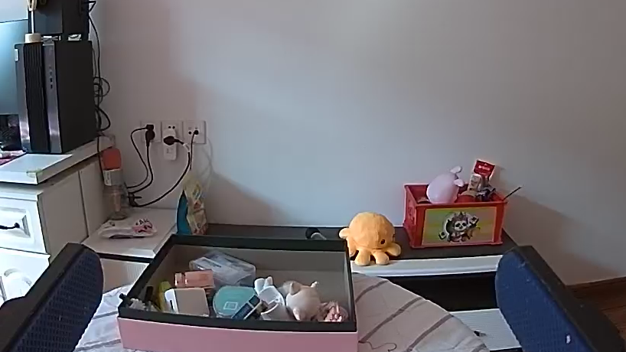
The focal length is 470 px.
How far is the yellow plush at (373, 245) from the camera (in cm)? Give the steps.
Real span ≈ 17.7 cm
Endpoints: (358, 214), (382, 264)
Span in pixels = √((382 − 358)² + (264 − 214)²) = 55 px
Distance from the camera = focal length × real span ÷ span in pixels = 470 × 17.7 ÷ 55 = 151.3 cm
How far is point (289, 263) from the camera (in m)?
0.719
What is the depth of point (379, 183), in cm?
170.1
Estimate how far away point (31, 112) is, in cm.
137.8
